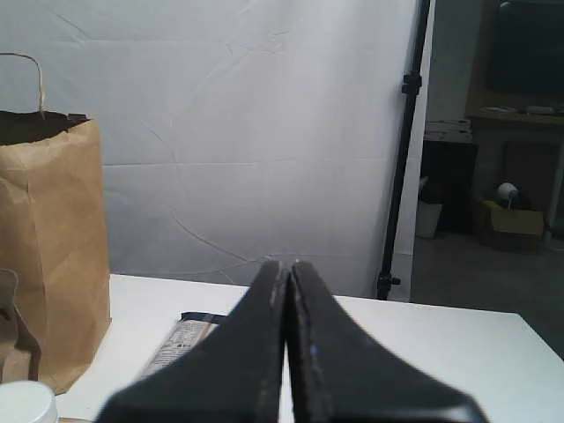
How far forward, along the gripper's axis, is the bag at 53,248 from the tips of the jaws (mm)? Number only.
270
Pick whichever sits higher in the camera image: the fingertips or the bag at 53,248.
the bag at 53,248
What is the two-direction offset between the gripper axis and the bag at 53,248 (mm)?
212 to the left; 117 down
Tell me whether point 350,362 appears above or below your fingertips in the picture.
below
